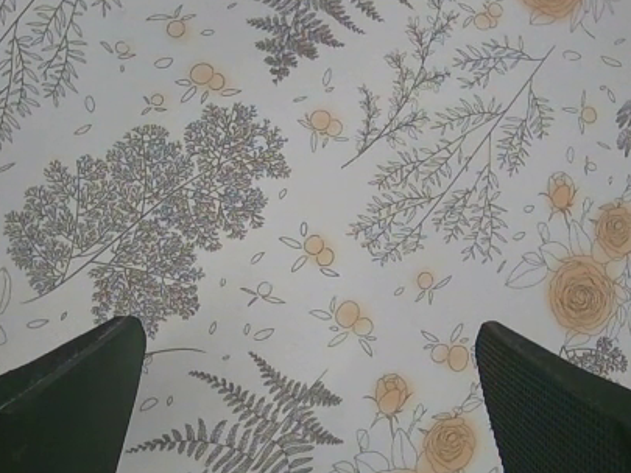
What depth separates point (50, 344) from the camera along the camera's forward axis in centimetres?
26.1

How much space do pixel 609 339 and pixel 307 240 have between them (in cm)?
17.1

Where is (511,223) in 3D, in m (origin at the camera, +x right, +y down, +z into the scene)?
(0.101, -0.007, 0.316)

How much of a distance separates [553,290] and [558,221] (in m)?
0.036

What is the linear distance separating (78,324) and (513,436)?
0.203m

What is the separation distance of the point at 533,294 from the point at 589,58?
5.31 inches

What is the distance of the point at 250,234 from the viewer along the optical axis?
285 millimetres

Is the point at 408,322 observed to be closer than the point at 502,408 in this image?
No

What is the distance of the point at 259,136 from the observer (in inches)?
11.45

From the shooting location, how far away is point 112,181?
10.77 inches

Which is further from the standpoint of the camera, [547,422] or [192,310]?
[192,310]

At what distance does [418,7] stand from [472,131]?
0.228ft

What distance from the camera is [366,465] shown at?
0.286 meters

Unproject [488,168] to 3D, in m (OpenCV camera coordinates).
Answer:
(0.089, -0.035, 0.316)

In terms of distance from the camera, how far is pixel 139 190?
27.6 cm

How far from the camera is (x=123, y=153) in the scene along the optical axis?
0.276 m

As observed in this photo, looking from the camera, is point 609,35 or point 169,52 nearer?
point 169,52

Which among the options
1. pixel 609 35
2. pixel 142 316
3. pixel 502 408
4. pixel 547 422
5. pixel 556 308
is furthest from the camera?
pixel 609 35

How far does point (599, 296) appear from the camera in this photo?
0.323 m

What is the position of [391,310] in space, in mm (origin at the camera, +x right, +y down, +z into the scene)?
(37, 36, 297)

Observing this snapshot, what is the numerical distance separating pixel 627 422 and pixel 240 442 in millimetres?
217

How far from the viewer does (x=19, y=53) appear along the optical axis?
0.271 meters

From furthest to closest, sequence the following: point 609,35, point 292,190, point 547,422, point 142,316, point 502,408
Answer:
point 609,35 > point 292,190 > point 142,316 > point 502,408 > point 547,422
